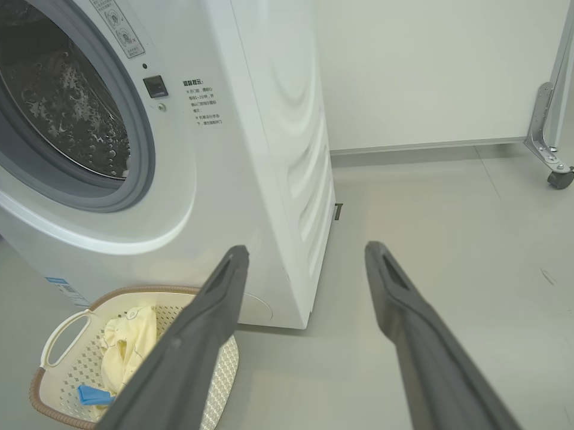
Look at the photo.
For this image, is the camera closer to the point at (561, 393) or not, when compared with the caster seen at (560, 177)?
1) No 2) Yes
2)
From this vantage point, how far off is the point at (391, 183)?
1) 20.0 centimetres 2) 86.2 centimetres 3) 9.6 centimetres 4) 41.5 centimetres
2)
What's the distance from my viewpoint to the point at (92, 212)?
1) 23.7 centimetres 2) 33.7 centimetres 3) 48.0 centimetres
3)
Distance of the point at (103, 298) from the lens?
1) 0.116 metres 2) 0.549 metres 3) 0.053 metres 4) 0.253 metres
2)
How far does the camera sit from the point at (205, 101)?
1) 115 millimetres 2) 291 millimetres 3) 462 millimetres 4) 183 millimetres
2)
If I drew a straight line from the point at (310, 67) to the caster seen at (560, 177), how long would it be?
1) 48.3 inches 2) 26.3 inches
2)
